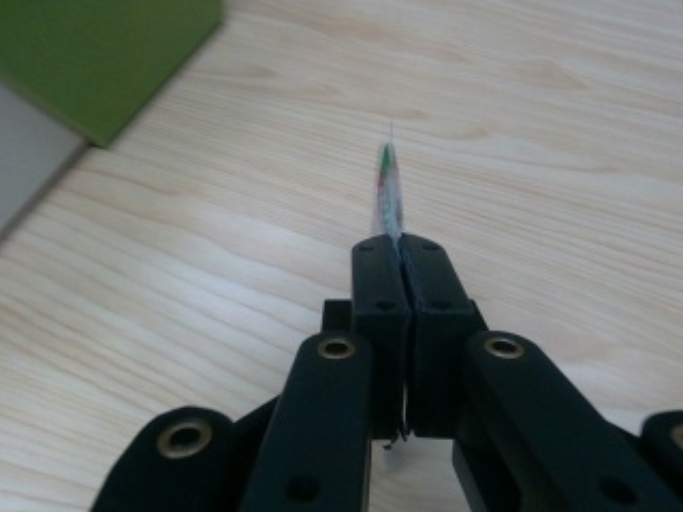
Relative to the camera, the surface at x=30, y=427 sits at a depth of 5.8 inches.
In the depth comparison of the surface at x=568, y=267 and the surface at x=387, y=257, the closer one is the surface at x=387, y=257.
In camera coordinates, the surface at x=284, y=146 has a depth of 8.8 inches.
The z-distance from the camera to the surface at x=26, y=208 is 7.7 inches.
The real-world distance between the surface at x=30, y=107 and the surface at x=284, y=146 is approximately 4.0 inches.
